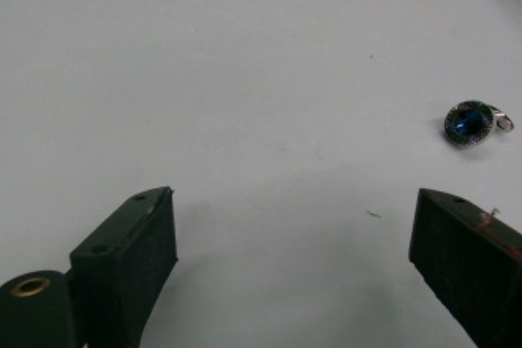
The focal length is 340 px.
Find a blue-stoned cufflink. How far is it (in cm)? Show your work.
Location: (473, 117)
Edge pixels: (468, 101), (483, 140)
Size in pixels = sqrt((483 - 468)^2 + (140 - 101)^2) = 42 px
Real size ≈ 1.7 cm
Distance = focal length * real size / size in pixels = 340 * 1.7 / 42 = 13.8 cm
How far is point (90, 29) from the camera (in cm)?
17.7
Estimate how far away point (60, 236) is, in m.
0.114
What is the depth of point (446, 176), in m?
0.136
